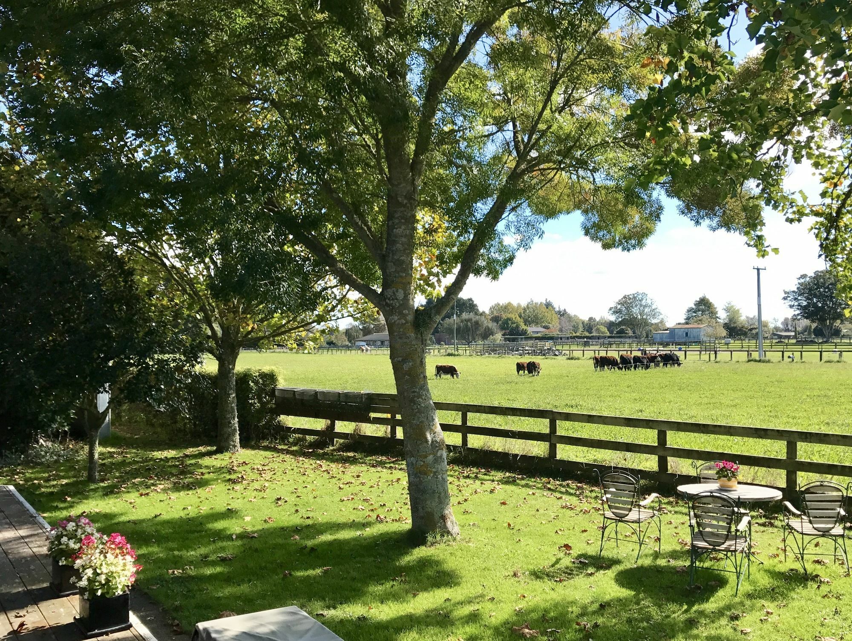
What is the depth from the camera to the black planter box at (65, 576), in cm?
569.9
